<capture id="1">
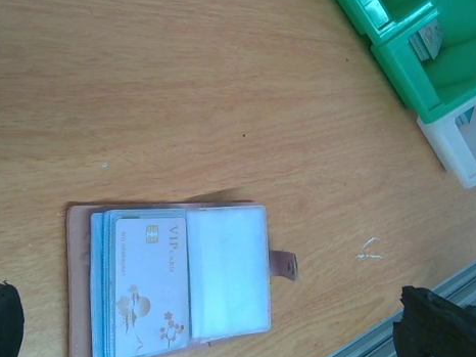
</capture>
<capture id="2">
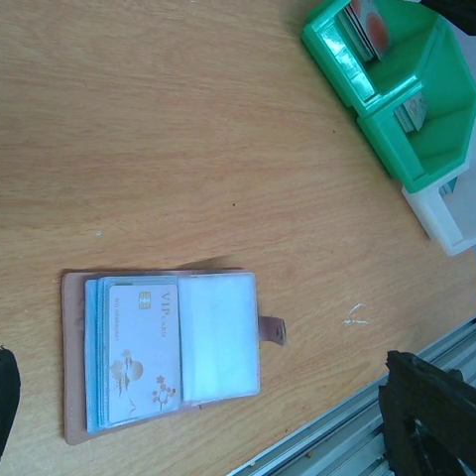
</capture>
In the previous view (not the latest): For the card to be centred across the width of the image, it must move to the right.
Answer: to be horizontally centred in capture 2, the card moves right.
